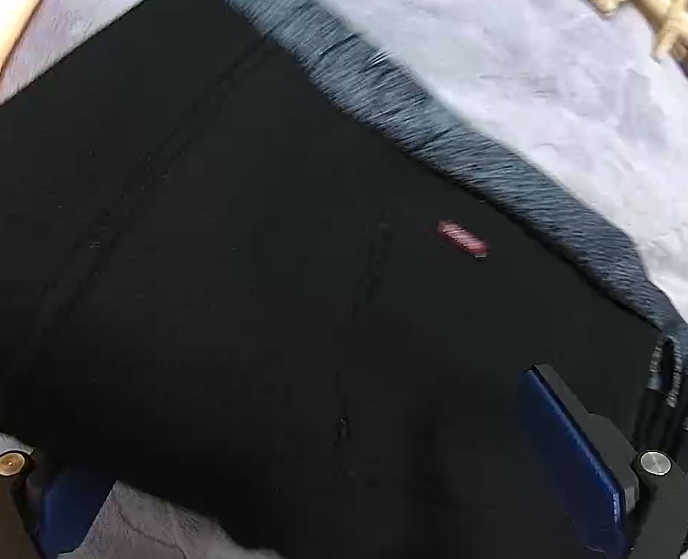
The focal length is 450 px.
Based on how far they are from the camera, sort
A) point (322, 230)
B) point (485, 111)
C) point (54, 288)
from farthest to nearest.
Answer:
point (485, 111)
point (322, 230)
point (54, 288)

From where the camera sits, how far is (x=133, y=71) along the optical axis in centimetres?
13.5

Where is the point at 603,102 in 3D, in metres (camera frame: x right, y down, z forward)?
(0.195, -0.126, 0.276)

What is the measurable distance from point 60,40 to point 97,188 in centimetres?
7.3

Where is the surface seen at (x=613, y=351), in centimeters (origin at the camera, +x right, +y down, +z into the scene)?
(14.0, 4.1, 20.2)

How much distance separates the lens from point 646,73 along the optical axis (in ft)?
1.130

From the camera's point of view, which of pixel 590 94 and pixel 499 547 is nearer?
pixel 499 547

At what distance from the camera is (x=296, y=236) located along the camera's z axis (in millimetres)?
147

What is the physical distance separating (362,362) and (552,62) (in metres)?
0.246

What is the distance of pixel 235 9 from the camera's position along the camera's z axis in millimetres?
160

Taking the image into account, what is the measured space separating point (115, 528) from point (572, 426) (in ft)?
0.445

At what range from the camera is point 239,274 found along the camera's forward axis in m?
0.136

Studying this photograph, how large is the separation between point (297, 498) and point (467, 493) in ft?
0.209

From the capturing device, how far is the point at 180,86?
0.462 feet

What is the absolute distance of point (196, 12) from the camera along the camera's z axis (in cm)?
15.2

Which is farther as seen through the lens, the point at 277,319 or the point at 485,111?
the point at 485,111

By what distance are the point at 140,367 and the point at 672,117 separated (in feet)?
1.644

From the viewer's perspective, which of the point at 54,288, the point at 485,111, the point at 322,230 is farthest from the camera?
the point at 485,111

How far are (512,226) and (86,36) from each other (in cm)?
19.9

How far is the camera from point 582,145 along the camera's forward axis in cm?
25.6

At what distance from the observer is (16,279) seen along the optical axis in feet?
0.345

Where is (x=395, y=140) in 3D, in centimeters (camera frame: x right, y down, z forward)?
(2.1, -5.6, 17.6)

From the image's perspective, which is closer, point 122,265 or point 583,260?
point 122,265
